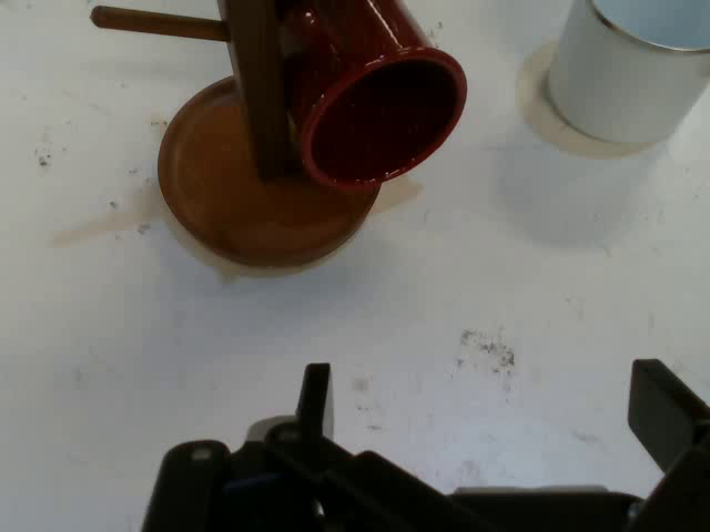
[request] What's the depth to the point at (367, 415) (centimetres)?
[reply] 39.0 centimetres.
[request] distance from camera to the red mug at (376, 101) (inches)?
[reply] 16.9 inches.
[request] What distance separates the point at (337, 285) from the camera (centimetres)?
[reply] 42.4 centimetres.
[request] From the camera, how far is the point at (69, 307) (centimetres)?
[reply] 41.9 centimetres.
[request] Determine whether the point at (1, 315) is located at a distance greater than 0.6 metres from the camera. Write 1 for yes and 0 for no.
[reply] 0
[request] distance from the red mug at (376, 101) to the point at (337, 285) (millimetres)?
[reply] 121 millimetres.
